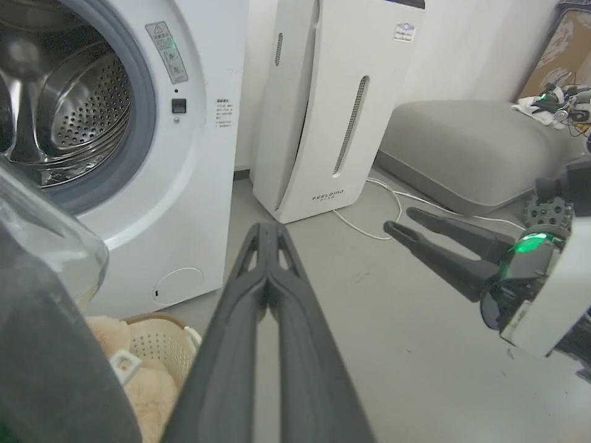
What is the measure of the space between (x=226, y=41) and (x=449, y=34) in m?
1.360

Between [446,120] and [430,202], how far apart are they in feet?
1.202

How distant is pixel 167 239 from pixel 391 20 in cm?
74.9

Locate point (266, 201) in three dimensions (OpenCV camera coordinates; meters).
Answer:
(-0.108, -0.070, 1.053)

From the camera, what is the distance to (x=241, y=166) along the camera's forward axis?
1177mm

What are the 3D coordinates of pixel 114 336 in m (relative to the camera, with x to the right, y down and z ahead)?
(-0.292, 0.186, 0.459)

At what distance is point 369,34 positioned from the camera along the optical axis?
0.731 metres

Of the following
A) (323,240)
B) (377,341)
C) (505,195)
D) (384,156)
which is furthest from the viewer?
(384,156)

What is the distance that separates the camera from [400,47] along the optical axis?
31.81 inches

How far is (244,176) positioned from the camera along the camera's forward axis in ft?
4.008

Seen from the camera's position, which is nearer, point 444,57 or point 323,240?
point 323,240

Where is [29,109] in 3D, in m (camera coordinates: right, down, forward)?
(-0.594, -0.250, 0.600)

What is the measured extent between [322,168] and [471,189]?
741 millimetres

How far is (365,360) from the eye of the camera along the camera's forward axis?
70.6cm

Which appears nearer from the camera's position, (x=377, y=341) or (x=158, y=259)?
(x=158, y=259)

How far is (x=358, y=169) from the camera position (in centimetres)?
105.5

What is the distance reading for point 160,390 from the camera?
18.14 inches

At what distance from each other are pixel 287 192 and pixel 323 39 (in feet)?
1.440

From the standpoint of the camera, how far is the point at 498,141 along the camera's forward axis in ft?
3.969

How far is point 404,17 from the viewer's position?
0.756 meters

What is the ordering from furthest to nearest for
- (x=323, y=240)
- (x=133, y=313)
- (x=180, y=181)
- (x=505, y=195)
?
1. (x=505, y=195)
2. (x=323, y=240)
3. (x=133, y=313)
4. (x=180, y=181)

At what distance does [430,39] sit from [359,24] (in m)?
0.804

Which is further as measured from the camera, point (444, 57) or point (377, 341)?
point (444, 57)
